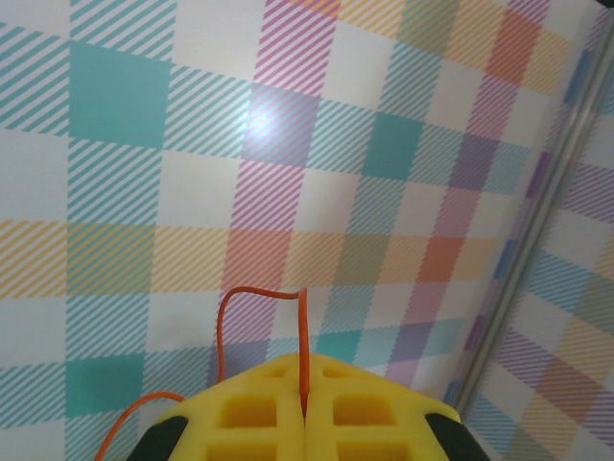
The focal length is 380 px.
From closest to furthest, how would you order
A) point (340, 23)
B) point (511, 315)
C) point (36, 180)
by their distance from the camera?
point (36, 180) < point (340, 23) < point (511, 315)

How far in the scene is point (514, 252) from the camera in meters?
0.759

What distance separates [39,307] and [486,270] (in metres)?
0.740

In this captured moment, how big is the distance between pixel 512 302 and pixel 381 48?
0.587m

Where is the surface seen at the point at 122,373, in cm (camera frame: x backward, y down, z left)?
(-47.8, 18.1, 22.9)

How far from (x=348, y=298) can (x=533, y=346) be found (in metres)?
0.429

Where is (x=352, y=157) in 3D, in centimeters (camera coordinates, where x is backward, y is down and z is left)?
(-51.4, -10.0, -6.9)

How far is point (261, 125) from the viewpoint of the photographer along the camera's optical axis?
0.442 metres

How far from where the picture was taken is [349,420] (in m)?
0.074

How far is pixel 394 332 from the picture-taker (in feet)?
2.267

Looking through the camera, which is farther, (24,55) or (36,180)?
(36,180)

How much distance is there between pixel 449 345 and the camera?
0.789 meters

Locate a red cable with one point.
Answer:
(302,335)

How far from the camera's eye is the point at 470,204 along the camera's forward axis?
654 mm

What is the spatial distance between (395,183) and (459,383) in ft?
1.822

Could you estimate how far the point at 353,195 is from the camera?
0.536m

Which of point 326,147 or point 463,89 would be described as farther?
point 463,89

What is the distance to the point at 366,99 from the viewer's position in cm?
49.0
